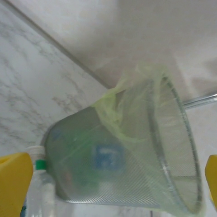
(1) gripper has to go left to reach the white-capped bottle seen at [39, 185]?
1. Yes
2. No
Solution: 1.
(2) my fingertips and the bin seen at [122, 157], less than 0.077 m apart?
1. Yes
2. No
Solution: 2.
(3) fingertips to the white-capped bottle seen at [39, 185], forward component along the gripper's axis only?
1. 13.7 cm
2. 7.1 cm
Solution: 1.
